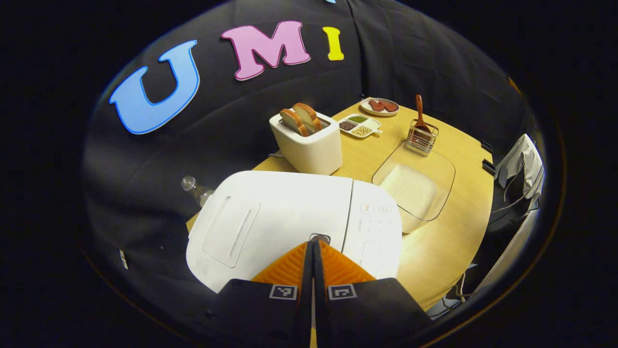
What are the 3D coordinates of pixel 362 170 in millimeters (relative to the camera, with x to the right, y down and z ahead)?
(160, -22, 452)

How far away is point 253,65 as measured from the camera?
374mm

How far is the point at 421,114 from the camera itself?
0.39m

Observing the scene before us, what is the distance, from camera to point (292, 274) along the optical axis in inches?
3.45

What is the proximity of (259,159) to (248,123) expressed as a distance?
19.0 centimetres

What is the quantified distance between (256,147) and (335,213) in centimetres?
51.7

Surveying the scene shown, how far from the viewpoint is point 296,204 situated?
195mm

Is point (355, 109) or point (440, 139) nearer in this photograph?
point (440, 139)

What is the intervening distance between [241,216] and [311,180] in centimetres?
11.5

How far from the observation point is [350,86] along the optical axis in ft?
2.61

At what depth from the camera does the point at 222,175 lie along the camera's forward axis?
21.11 inches

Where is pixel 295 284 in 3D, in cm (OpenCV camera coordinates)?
(-0.9, 7.7, 7.5)

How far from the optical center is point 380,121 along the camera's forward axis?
0.60 m

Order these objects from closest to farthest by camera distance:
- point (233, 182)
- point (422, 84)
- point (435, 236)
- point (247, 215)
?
point (247, 215)
point (233, 182)
point (435, 236)
point (422, 84)

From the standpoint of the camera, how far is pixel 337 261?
0.344ft

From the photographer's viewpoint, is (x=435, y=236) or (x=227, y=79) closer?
(x=435, y=236)

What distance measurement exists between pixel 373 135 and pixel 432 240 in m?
0.47

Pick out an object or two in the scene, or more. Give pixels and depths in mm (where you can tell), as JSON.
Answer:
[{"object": "small button", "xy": [319, 238]}, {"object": "clear bottle", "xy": [195, 188]}, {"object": "wooden spoon", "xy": [420, 112], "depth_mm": 392}, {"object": "clear glass tray", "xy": [437, 166]}, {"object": "rice cooker", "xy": [285, 217], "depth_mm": 184}, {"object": "divided dish", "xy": [359, 125], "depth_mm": 586}]
